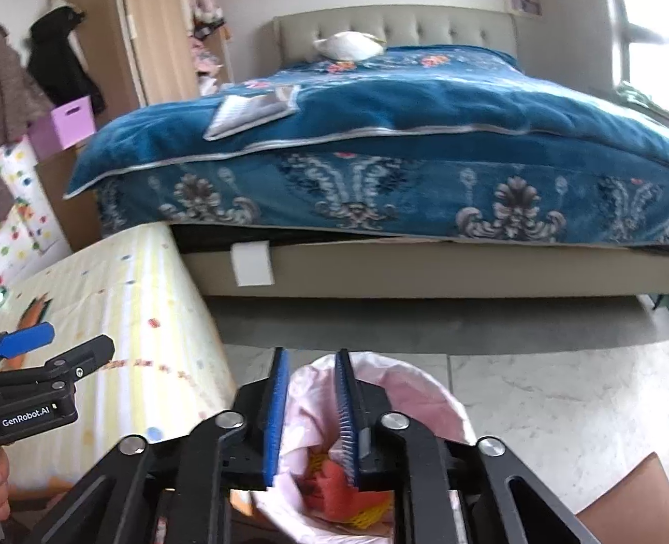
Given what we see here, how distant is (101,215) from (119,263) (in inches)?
14.61

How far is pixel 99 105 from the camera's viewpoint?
47.27 inches

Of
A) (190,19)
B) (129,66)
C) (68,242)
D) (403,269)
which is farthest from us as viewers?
(190,19)

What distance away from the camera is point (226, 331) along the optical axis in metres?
0.862

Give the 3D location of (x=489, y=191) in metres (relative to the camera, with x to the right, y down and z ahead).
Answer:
(0.265, -0.137, 0.490)

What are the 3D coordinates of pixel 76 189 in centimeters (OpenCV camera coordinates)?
(-56.9, -19.2, 52.5)

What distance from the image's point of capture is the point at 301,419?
0.420 meters

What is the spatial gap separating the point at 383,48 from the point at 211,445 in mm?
2236

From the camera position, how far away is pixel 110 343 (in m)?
0.167

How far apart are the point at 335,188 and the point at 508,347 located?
585mm

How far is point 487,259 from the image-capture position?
62.0 centimetres

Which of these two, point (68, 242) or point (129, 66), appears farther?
point (68, 242)

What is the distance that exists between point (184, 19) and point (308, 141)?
1.954 m

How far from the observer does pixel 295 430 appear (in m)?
0.413

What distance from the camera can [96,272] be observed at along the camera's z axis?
397 mm

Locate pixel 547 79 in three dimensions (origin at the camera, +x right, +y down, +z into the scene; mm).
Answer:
(1657, -1469, 1700)

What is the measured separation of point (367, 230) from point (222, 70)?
2.287m

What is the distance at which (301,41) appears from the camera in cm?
187.0

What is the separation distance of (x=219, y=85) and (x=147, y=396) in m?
2.583

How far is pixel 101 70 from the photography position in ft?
3.597

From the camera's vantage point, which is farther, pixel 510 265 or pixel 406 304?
pixel 406 304

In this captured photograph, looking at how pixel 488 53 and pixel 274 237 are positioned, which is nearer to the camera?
pixel 274 237

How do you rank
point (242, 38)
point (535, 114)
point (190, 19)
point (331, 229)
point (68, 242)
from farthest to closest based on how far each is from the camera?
point (242, 38) → point (190, 19) → point (68, 242) → point (331, 229) → point (535, 114)
